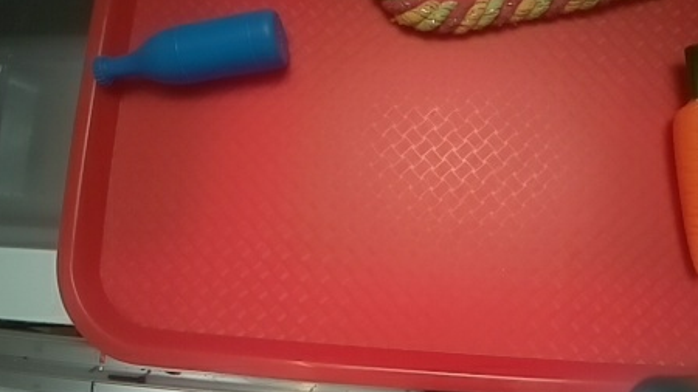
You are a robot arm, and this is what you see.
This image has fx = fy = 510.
In reality, the bottle is 3.3 centimetres wide.
Measured point to point, the bottle seen at (196, 50) and the tray seen at (405, 338) are 20.0 centimetres apart.
Measured from the camera, the tray is 29.2 centimetres away.
